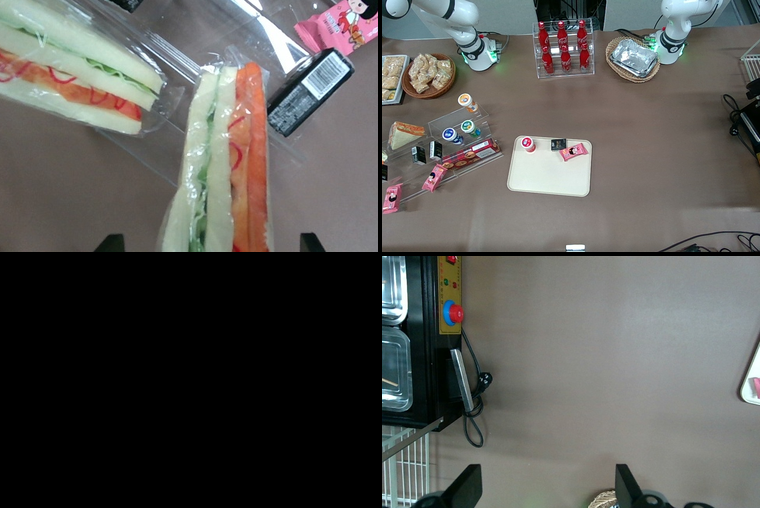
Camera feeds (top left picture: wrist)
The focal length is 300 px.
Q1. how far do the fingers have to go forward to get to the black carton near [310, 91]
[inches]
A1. 3.2 inches.

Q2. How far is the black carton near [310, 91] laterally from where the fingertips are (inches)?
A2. 2.6 inches right.

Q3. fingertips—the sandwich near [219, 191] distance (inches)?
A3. 0.9 inches.

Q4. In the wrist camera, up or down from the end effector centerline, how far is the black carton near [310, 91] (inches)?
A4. 3.0 inches up.

